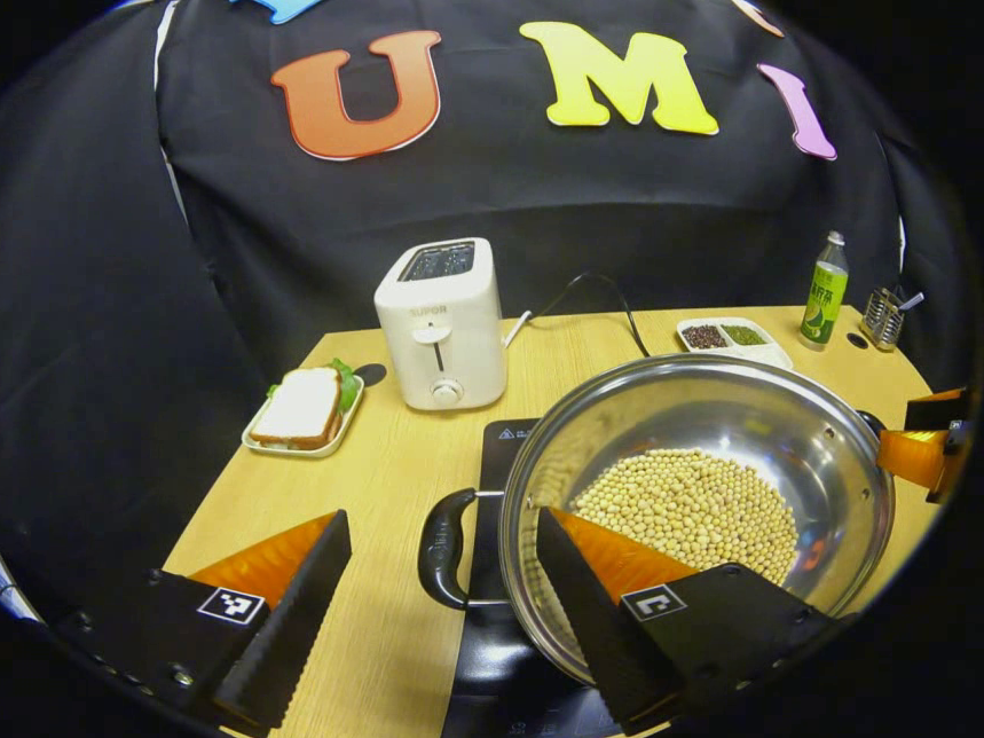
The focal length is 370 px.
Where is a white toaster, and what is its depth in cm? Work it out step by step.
Location: (441, 323)
Edge pixels: (383, 334), (501, 319)
Apparent size = sqrt((501 - 383)^2 + (334 - 319)^2) = 119 px
Physical size: about 11.6 cm
Distance = focal length * physical size / apparent size = 370 * 11.6 / 119 = 36.1 cm
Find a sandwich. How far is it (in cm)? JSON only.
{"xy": [304, 409], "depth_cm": 37.6}
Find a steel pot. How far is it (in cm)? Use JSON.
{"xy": [727, 425], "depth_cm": 21.1}
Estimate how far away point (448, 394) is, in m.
0.379
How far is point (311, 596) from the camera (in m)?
0.087
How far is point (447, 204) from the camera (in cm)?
53.2
